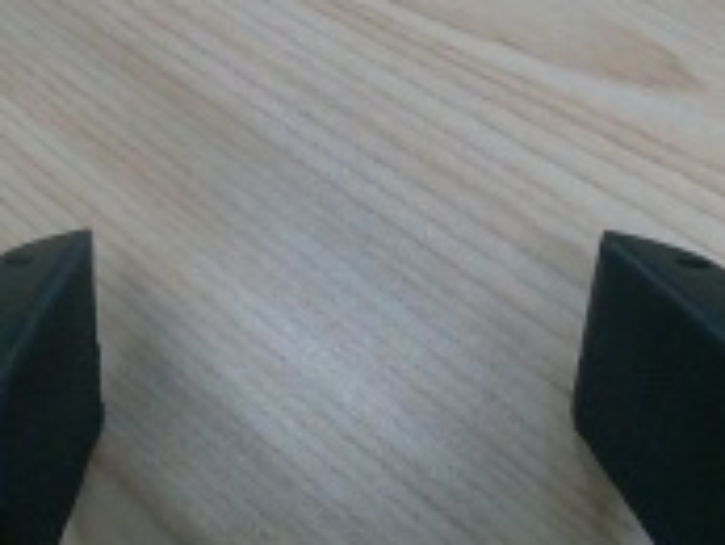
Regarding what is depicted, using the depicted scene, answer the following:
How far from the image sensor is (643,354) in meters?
0.087

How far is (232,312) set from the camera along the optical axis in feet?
0.388

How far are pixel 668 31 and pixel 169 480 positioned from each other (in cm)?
10.3

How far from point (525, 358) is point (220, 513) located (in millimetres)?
43

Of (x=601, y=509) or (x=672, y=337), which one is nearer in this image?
(x=672, y=337)

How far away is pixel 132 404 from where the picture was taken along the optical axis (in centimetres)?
11.1

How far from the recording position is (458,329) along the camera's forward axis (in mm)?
121

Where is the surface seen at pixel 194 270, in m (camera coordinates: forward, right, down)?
(0.121, -0.023, 0.000)

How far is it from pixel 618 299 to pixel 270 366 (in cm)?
4.4

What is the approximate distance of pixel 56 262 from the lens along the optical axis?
85 mm

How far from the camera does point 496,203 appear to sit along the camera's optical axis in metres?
0.130

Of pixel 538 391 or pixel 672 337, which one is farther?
pixel 538 391

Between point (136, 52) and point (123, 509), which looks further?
point (136, 52)

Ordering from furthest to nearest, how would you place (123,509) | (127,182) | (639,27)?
1. (639,27)
2. (127,182)
3. (123,509)

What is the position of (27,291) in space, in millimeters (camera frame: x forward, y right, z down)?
(79, -30, 2)

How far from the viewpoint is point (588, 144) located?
13.7cm

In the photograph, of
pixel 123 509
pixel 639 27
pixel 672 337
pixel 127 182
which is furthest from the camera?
pixel 639 27

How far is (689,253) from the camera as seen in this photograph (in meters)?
0.093

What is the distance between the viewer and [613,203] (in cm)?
13.2

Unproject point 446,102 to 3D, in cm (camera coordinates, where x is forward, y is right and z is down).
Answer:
(13.8, 1.2, -2.5)

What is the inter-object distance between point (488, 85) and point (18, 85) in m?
0.071

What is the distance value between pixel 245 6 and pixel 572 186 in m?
0.058
